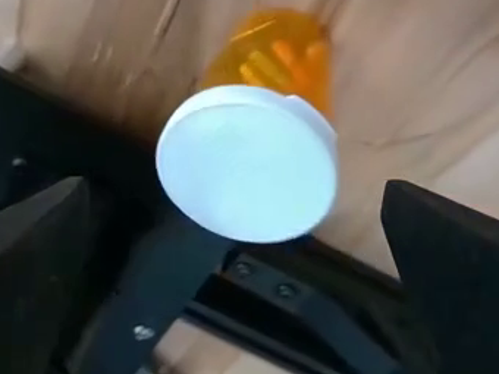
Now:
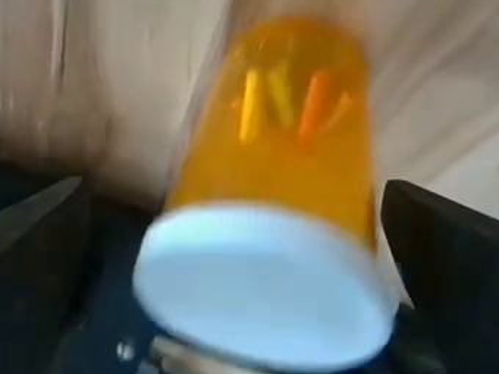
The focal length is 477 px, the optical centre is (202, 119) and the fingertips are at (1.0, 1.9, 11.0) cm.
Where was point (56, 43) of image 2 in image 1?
[170, 3]
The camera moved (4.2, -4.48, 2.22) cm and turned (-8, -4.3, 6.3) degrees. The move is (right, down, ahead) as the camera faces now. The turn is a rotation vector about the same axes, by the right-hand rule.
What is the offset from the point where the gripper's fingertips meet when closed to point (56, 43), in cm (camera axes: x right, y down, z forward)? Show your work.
Match in image 1: (170, 3)
Lens distortion: small
Without the rotation = (170, 3) rotated by (8, 4.3, -6.3) degrees = (188, -67)
Disparity in x = 188 − 56 = 132 px
Pixels from centre = 188 − 202 = -14 px
Depth = (focal length × move right − pixels from centre × move ahead) ÷ disparity = (477 × 4.2 − (-14) × 2.22) ÷ 132 = (2003.4 − (-31.08)) ÷ 132 = 2034.48 ÷ 132 = 15.4 cm
Right of the camera = (x − centre x) × depth ÷ focal length = (56 − 202) × 15.4 ÷ 477 = -4.7 cm
Down from the camera = (y − centre y) × depth ÷ focal length = (43 − 119) × 15.4 ÷ 477 = -2.5 cm
From the fingertips = (right, down, depth) − fingertips = (-4.7, -2.5, 15.4) − (1.0, 1.9, 11.0) = (-5.7, -4.4, 4.4) cm
Between the fingers? no
